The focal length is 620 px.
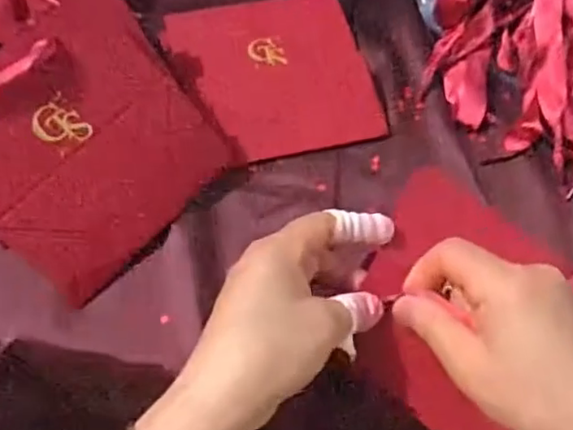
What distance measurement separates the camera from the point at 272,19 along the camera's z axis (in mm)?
495

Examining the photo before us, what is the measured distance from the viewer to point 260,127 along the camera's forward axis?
1.511 ft

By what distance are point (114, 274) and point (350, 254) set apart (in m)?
0.153

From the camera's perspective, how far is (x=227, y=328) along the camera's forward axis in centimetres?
28.1

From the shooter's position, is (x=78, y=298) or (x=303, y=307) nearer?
(x=303, y=307)

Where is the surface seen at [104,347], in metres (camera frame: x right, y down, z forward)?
(-0.108, 0.079, 0.370)

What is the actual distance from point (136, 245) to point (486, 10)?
314 mm

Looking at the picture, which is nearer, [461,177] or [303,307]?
[303,307]

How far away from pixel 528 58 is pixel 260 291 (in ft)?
1.026

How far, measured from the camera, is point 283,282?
0.297 m

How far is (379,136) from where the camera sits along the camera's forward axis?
466 millimetres

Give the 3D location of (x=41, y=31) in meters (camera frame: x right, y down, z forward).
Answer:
(-0.149, -0.112, 0.384)

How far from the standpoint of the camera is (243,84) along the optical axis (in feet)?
1.549

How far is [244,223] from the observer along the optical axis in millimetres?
424

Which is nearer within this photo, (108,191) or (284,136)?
(108,191)

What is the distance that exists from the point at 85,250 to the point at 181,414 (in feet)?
0.545

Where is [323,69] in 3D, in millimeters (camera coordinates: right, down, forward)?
(29, -114, 485)

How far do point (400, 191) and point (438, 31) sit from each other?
5.79 inches

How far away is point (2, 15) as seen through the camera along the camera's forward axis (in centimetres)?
38.5

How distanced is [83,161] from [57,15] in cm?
9.1

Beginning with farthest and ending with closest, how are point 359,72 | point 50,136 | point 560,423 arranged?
1. point 359,72
2. point 50,136
3. point 560,423

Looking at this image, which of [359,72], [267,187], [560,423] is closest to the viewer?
[560,423]

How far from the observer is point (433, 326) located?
1.025 ft
